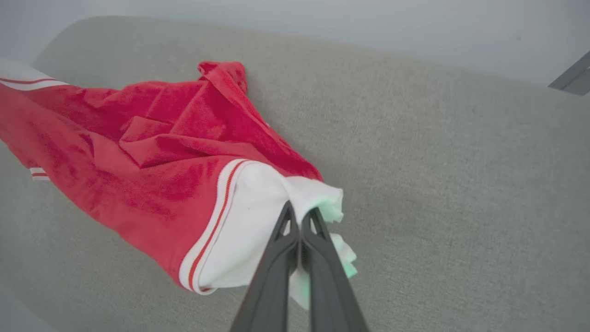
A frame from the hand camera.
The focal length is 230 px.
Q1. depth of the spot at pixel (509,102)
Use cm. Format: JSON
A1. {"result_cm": 26.2}

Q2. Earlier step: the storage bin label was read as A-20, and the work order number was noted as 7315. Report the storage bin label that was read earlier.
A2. The storage bin label was A-20.

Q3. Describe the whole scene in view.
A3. A crumpled piece of red fabric with white, red-striped bands lies on a grey textured surface. Dark gripper fingers reach in from the bottom of the view to the white end of the fabric. A paler grey area is visible beyond the surface.

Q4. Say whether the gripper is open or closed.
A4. Closed, or nearly so

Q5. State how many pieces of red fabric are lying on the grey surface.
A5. One

